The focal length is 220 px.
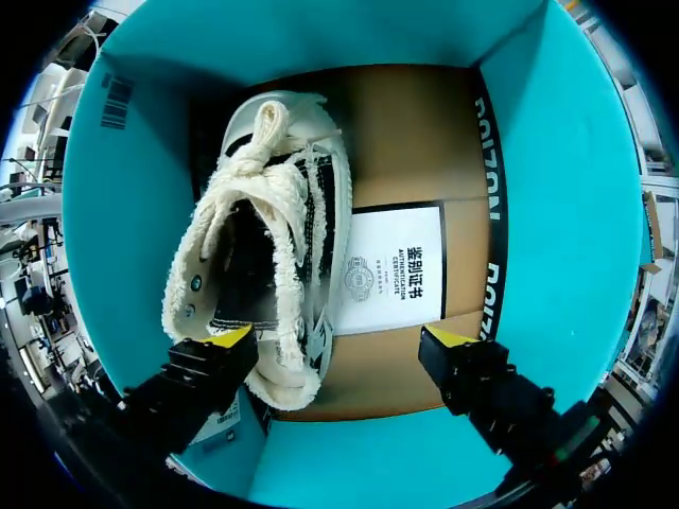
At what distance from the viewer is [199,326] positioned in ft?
0.368

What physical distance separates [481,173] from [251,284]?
0.678 feet

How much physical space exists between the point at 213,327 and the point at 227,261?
0.138 feet

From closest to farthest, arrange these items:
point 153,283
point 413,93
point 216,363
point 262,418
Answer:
point 216,363 → point 153,283 → point 413,93 → point 262,418

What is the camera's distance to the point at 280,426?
0.712ft

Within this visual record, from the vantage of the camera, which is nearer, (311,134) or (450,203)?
(311,134)

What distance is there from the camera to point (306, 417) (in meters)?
0.226

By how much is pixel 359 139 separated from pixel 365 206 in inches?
2.28

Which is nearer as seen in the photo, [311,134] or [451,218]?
[311,134]

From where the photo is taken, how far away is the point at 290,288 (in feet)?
0.307

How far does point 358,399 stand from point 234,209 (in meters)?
0.233

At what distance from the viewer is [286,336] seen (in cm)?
9.2

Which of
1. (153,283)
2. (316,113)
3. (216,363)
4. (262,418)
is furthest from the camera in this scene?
(262,418)

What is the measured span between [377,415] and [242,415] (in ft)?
0.524

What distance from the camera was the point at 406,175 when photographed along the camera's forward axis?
0.174m

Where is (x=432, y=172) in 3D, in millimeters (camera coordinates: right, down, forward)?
(79, -69, 172)

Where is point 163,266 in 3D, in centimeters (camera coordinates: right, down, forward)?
(-11.6, 0.9, 11.3)

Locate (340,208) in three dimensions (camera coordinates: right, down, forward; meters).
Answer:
(0.000, -0.030, 0.149)

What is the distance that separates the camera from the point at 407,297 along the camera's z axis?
19.5 cm

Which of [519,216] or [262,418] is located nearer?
[519,216]

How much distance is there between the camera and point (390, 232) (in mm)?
185

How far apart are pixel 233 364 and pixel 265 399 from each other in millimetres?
127

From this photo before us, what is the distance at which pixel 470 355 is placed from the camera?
0.234ft
